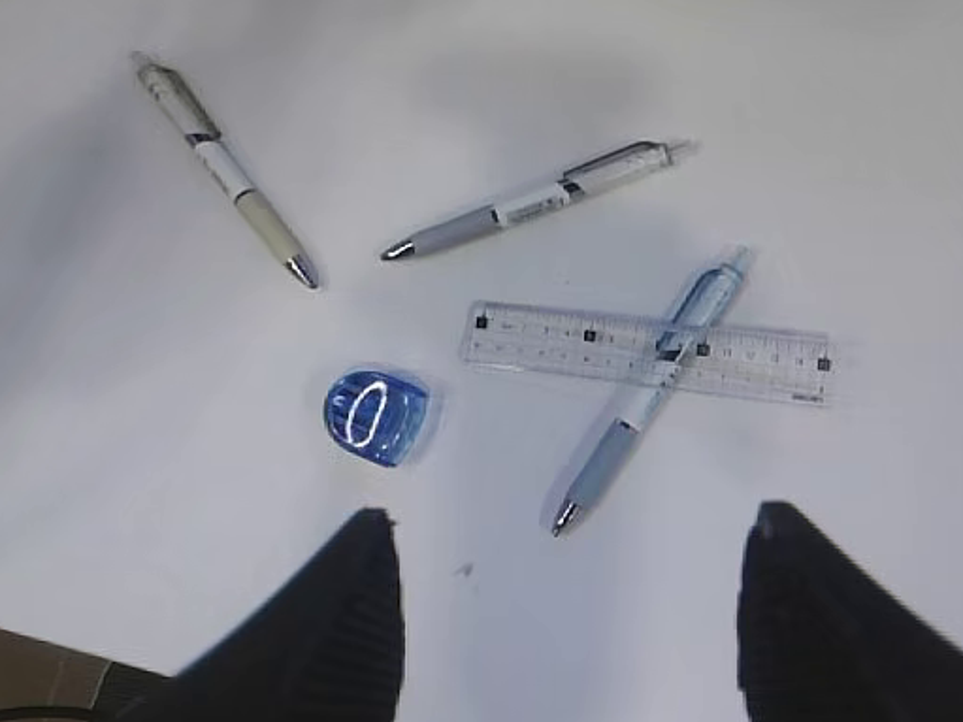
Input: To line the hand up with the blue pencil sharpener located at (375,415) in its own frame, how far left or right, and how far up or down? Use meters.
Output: 0.075 to the left, then 0.118 down
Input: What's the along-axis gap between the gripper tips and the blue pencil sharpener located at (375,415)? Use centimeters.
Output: 24.5
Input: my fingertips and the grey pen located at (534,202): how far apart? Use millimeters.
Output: 305
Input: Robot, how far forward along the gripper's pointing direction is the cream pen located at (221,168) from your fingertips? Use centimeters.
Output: 32.7
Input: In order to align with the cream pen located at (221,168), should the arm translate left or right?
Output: left
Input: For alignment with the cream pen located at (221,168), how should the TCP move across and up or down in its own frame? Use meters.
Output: 0.152 to the left, then 0.033 down
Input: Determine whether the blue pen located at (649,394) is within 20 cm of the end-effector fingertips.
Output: no
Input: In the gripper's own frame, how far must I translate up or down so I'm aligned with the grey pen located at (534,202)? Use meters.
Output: 0.042 down
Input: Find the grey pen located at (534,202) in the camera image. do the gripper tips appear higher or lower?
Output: lower
